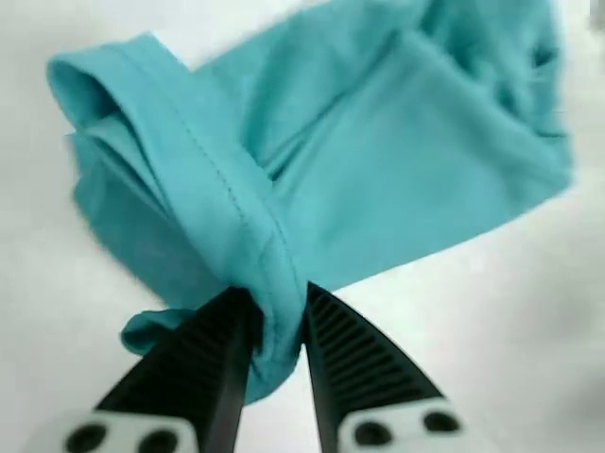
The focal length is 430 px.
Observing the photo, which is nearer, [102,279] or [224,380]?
[224,380]

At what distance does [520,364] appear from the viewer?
24.4 centimetres

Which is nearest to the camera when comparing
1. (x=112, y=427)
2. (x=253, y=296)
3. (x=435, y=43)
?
(x=112, y=427)

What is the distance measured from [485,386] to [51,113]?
0.897 feet

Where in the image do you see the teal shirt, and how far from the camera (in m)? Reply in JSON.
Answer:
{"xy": [397, 180], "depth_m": 0.208}

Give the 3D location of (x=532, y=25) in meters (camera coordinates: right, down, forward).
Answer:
(0.099, -0.087, 0.184)

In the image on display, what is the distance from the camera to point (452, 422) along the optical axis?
0.07 m

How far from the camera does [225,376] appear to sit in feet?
0.29

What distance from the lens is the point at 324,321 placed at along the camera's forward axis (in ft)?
0.35

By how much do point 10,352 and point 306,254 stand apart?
185mm

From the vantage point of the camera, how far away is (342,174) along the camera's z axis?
0.21 m

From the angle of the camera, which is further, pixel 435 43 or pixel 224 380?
pixel 435 43

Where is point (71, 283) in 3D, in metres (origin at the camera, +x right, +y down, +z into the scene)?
(-0.125, 0.031, 0.233)

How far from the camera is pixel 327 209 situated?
0.694 ft

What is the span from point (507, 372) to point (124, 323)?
0.22 metres

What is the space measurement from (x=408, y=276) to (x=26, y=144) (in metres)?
0.20

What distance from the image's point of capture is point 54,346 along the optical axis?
24.7 cm

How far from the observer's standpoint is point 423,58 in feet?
0.62
